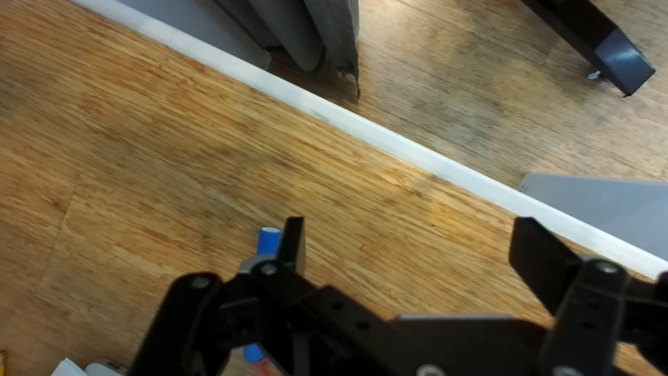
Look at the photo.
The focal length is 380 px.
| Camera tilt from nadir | 8 degrees |
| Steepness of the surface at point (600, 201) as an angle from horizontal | 89 degrees |
